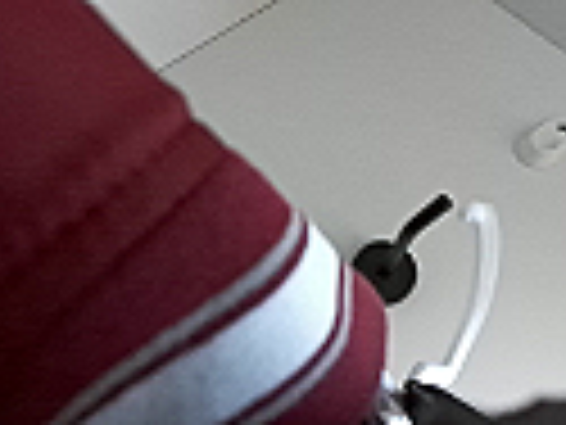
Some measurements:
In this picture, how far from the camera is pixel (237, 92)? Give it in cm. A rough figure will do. Depth: 34 centimeters.
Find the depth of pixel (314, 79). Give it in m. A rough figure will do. Roughly 0.34 meters from the viewpoint.
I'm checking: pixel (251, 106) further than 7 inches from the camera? yes
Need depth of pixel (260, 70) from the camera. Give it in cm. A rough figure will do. Around 34 centimeters.
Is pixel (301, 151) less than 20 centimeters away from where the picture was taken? no
